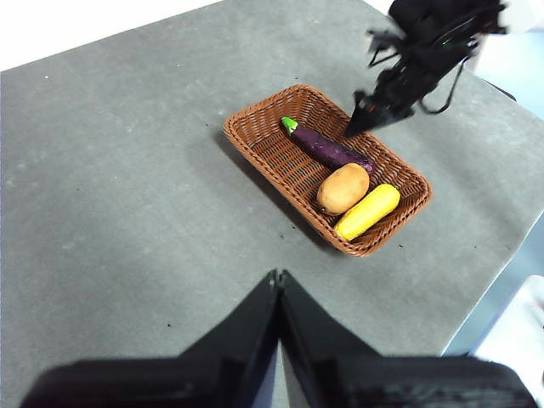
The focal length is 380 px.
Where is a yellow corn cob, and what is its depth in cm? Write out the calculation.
Position in the image: (367, 212)
Opposite edges: (359, 202), (376, 223)
Apparent span = √((376 - 359)² + (223 - 202)²) = 27 px
True span ≈ 3.8 cm
Distance from the camera = focal length · true span / apparent span = 380 · 3.8 / 27 = 53.5 cm
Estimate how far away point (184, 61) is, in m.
0.76
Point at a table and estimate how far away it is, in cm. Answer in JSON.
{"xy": [128, 170], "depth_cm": 58.8}
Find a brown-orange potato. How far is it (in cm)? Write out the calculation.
Position in the image: (344, 188)
Opposite edges: (320, 207), (365, 171)
Apparent span = √((365 - 320)² + (207 - 171)²) = 58 px
True span ≈ 8.8 cm
Distance from the camera = focal length · true span / apparent span = 380 · 8.8 / 58 = 57.7 cm
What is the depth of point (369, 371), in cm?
5.4
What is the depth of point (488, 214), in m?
0.66
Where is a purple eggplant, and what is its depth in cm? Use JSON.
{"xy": [327, 149], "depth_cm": 61.6}
